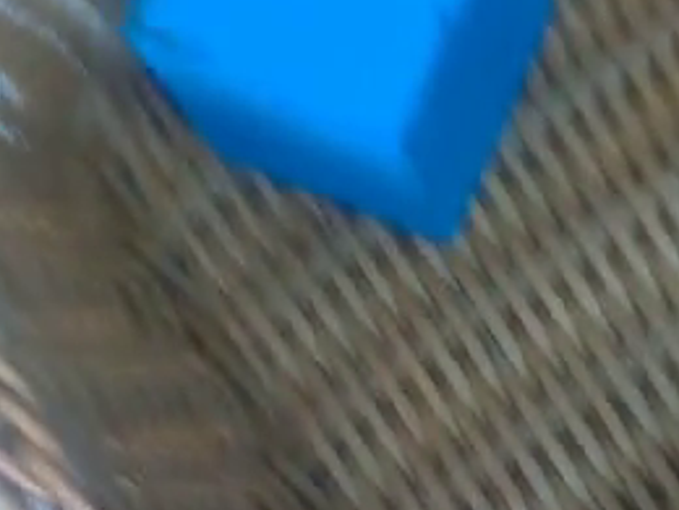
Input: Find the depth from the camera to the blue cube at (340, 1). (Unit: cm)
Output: I'd say 25 centimetres.
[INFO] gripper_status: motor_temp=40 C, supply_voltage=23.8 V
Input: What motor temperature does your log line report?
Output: 40 C
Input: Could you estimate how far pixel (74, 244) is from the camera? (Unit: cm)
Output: The depth is 29 centimetres.
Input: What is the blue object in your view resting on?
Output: A brown woven surface
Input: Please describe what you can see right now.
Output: A bright blue, sharp-cornered object sits at the top of a blurry close-up view of a brown woven, wicker-like surface.
